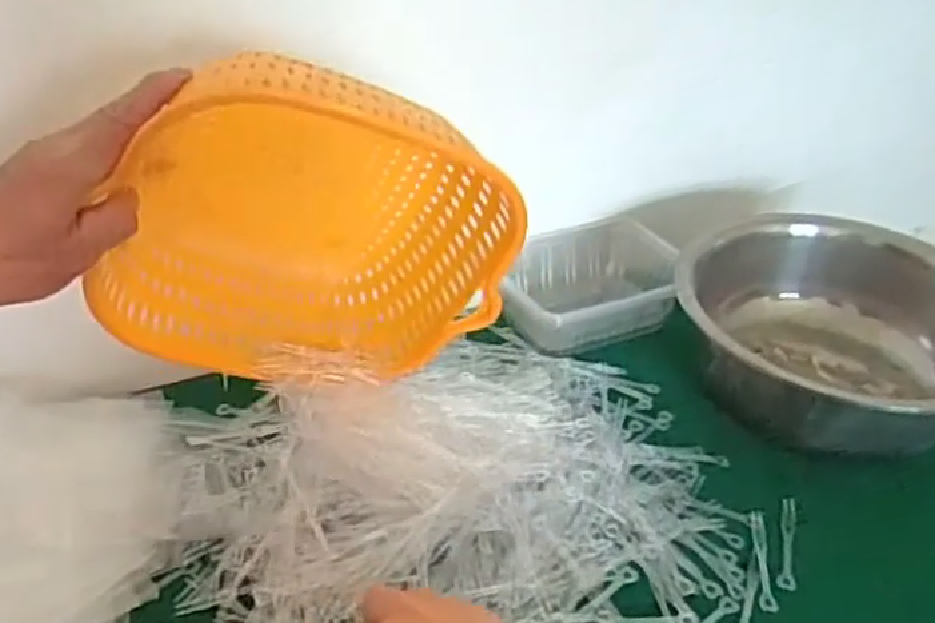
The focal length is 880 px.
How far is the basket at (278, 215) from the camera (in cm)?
54.9
